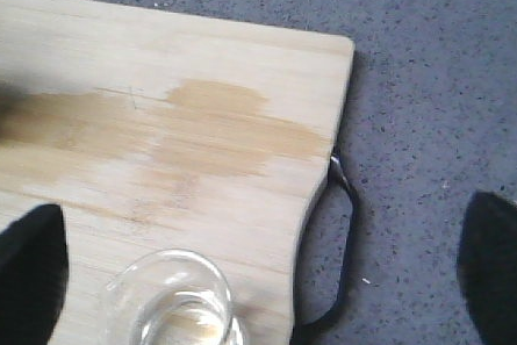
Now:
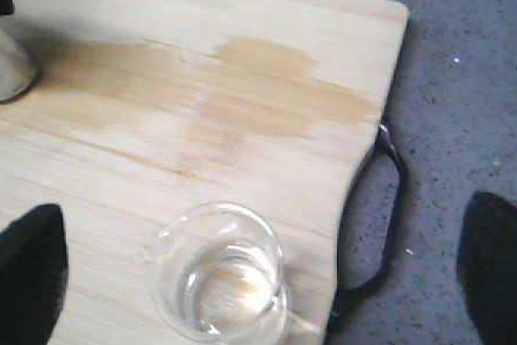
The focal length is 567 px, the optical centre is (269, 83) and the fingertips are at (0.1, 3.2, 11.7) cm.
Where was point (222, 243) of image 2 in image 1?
[175, 290]
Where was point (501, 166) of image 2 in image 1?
[450, 189]
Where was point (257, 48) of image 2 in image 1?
[209, 89]
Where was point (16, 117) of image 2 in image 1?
out of view
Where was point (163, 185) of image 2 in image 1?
[117, 234]
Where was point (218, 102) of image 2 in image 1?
[172, 146]
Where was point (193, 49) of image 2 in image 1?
[146, 95]
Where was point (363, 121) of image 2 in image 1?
[315, 154]
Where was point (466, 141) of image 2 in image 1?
[415, 167]
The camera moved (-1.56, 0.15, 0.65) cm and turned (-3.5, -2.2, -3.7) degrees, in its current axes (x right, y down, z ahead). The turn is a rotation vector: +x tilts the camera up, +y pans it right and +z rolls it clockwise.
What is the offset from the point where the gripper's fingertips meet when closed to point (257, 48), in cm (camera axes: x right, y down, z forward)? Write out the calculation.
In image 1: (209, 89)
Lens distortion: small
Corrected for the turn = (209, 89) rotated by (3.5, 2.2, 3.7) degrees = (232, 51)
Parallax in x = 232 − 257 = -25 px
Pixels from centre = 232 − 269 = -37 px
Depth = (focal length × move right − pixels from centre × move ahead) ÷ parallax = (567 × (-1.56) − (-37) × 0.65) ÷ (-25) = (-884.52 − (-24.05)) ÷ (-25) = -860.47 ÷ (-25) = 34.4 cm
Right of the camera = (x − centre x) × depth ÷ focal length = (257 − 269) × 34.4 ÷ 567 = -0.7 cm
Down from the camera = (y − centre y) × depth ÷ focal length = (48 − 83) × 34.4 ÷ 567 = -2.1 cm
From the fingertips = (right, down, depth) − fingertips = (-0.7, -2.1, 34.4) − (0.1, 3.2, 11.7) = (-0.8, -5.3, 22.7) cm
Between the fingers? no
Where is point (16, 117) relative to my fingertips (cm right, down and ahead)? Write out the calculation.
In image 1: out of view, so can't triangulate
Estimated depth ≈ 32.2 cm
Right of the camera ≈ -14.2 cm
Down from the camera ≈ 1.9 cm
From the fingertips = (right, down, depth) − fingertips = (-14.2, 1.9, 32.2) − (0.1, 3.2, 11.7) = (-14.3, -1.3, 20.5) cm
Between the fingers? no
